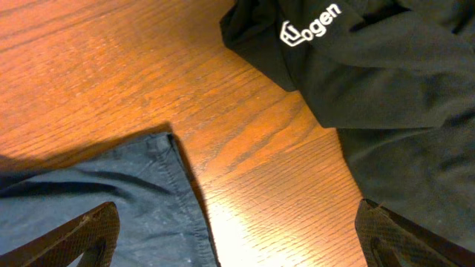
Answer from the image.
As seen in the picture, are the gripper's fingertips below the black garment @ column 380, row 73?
Yes.

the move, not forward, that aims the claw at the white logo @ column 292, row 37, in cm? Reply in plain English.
Needs 4.7 cm right and 6.0 cm up to point at the white logo @ column 292, row 37.

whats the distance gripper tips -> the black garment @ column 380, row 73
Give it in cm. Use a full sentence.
The fingertips are 18.6 cm from the black garment @ column 380, row 73.

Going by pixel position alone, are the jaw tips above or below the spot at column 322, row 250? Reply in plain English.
In the photo, the jaw tips are above the spot at column 322, row 250.

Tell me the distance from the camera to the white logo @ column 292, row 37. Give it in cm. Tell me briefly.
The depth is 19.9 cm.

